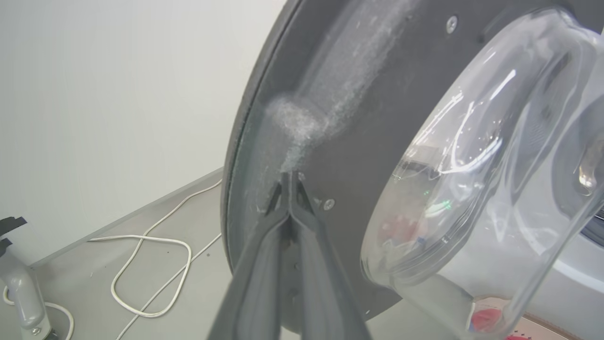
the spot at [146, 135] depth estimate (metres) ... 0.639
spatial distance the spot at [146, 135] to the spot at [182, 156] (metres) ... 0.132
nearest to cam (the spot at [182, 156]|the spot at [185, 50]) ... spot at [185, 50]
d(the spot at [201, 176], the spot at [96, 276]) (metres) ... 0.406
camera depth of the spot at [122, 116] (metres) ... 0.581
camera-to-spot at [96, 276] distance (metres) ... 0.633
